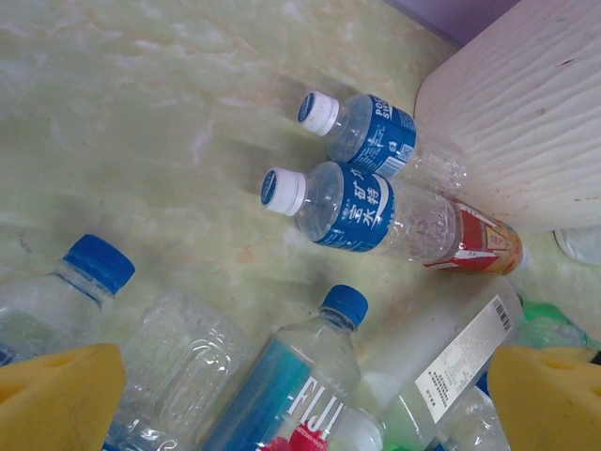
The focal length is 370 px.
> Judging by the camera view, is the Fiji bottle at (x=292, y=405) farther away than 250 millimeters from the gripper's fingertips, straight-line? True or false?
false
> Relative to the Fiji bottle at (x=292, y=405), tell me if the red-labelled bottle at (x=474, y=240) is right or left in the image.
right
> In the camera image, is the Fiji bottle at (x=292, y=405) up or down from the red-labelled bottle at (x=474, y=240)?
down
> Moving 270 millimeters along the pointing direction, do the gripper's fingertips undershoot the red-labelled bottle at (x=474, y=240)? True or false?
false
